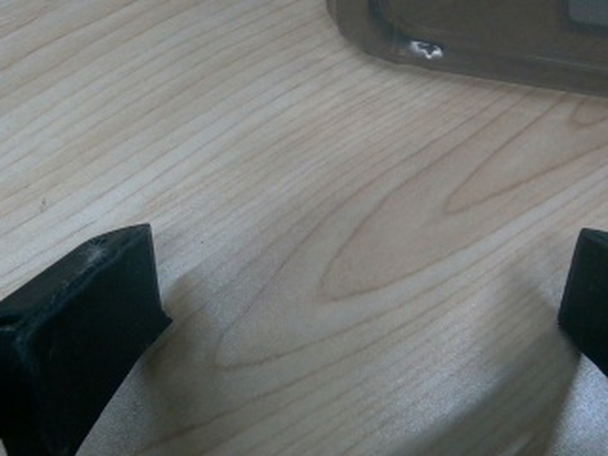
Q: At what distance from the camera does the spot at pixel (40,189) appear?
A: Roughly 4.6 in from the viewpoint.
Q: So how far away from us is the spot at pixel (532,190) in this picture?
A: 4.3 in, roughly.
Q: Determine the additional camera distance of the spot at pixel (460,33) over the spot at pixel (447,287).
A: The spot at pixel (460,33) is 0.8 in farther back.
